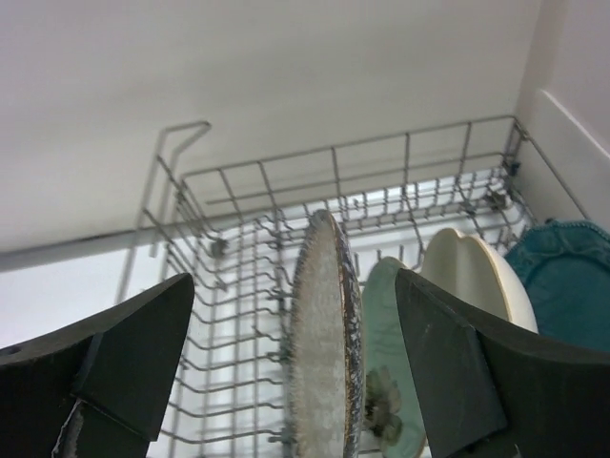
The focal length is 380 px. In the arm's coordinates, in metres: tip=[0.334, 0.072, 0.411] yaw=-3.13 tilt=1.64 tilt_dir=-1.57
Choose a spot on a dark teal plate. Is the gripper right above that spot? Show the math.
Dark teal plate: pixel (562, 287)
Where the gripper would land: below the picture
Error right in the picture ≈ 0.222 m
Error up in the picture ≈ 0.138 m
Picture right, in the arm's axes = (cos(yaw), sin(yaw)) = (cos(-3.13), sin(-3.13)) = (-1.000, -0.012)
Picture up, in the arm's axes = (-sin(yaw), cos(yaw)) = (0.012, -1.000)
Move = error right × picture right + error up × picture up = 0.222 × (-1.000, -0.012) + 0.138 × (0.012, -1.000) = (-0.220, -0.141) m
Goal = tip + move = (0.334, 0.072) + (-0.220, -0.141) = (0.114, -0.069) m
Distance to move = √((-0.220)² + (-0.141)²) = 0.261 m
Lined up (within 0.02 m)? 0.261 ≥ 0.02, so no
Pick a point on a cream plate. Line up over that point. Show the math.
Cream plate: pixel (472, 277)
Where the gripper would land: below the picture
Error right in the picture ≈ 0.122 m
Error up in the picture ≈ 0.128 m
Picture right, in the arm's axes = (cos(yaw), sin(yaw)) = (cos(-3.13), sin(-3.13)) = (-1.000, -0.012)
Picture up, in the arm's axes = (-sin(yaw), cos(yaw)) = (0.012, -1.000)
Move = error right × picture right + error up × picture up = 0.122 × (-1.000, -0.012) + 0.128 × (0.012, -1.000) = (-0.120, -0.129) m
Goal = tip + move = (0.334, 0.072) + (-0.120, -0.129) = (0.214, -0.057) m
Distance to move = √((-0.120)² + (-0.129)²) = 0.176 m
Already lined up (within 0.02 m)? 0.176 ≥ 0.02, so no
